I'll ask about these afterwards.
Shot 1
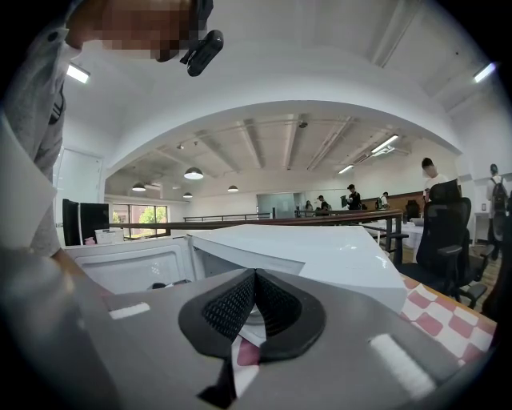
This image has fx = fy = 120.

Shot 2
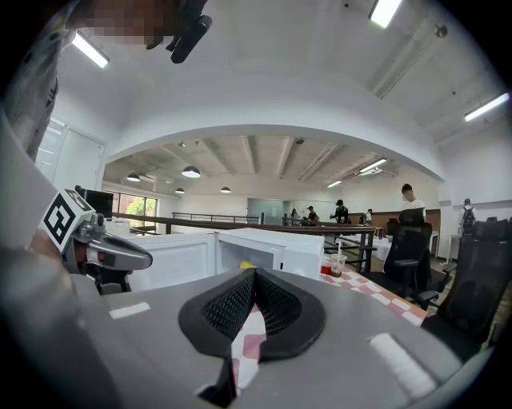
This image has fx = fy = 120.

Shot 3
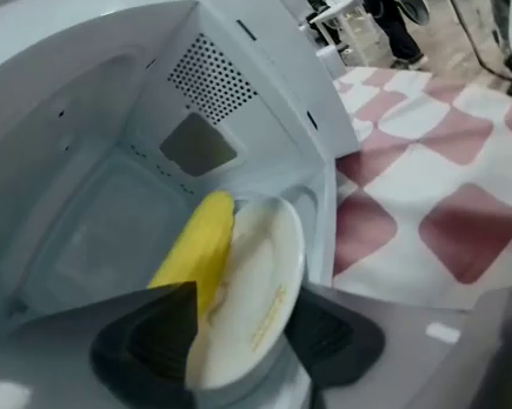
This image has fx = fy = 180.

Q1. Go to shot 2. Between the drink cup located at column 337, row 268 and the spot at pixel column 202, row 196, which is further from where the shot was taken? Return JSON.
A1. {"result": "spot at pixel column 202, row 196"}

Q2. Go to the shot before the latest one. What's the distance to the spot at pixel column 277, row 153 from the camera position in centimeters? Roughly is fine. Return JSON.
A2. {"result_cm": 431}

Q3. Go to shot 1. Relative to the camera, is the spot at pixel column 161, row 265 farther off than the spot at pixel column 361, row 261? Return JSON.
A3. {"result": true}

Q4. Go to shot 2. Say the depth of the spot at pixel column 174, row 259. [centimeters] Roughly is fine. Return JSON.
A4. {"result_cm": 38}

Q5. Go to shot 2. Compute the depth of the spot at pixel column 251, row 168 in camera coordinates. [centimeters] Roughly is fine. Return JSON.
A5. {"result_cm": 515}

